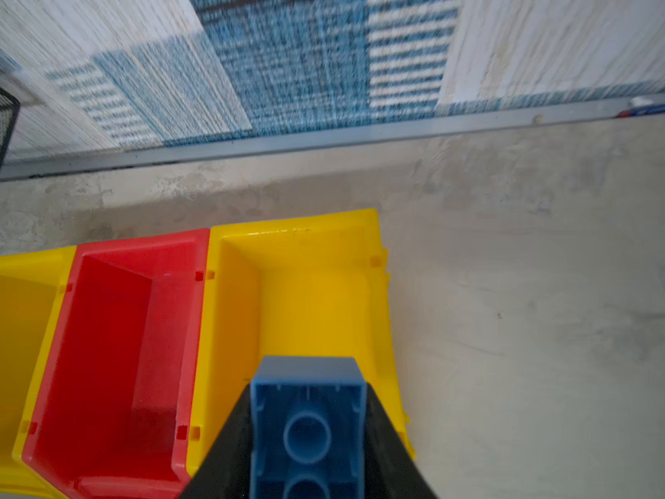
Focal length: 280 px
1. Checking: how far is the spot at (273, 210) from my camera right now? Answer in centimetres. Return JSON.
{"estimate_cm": 29}
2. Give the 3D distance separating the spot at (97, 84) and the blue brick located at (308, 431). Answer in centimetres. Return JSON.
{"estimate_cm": 39}
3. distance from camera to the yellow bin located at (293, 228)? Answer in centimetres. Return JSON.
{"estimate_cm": 19}
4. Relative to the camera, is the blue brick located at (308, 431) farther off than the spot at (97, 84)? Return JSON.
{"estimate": false}
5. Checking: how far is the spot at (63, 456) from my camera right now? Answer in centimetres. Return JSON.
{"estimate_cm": 18}
